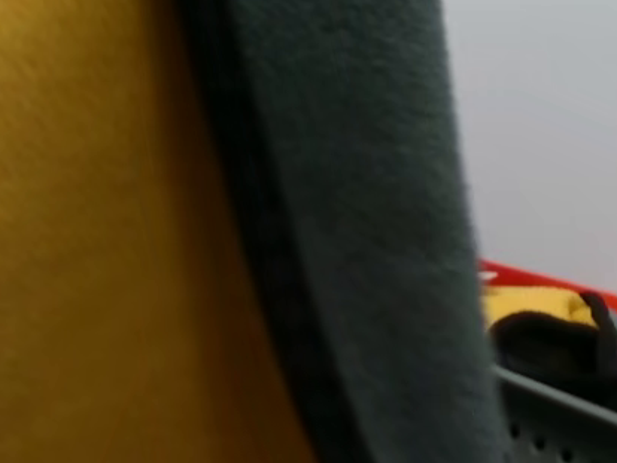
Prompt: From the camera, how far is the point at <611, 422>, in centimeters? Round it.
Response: About 26 cm

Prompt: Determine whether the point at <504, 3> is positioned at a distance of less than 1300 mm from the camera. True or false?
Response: True

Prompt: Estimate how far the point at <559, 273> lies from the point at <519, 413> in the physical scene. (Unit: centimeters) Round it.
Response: About 37 cm

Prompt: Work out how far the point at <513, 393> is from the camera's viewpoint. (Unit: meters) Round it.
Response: About 0.29 m

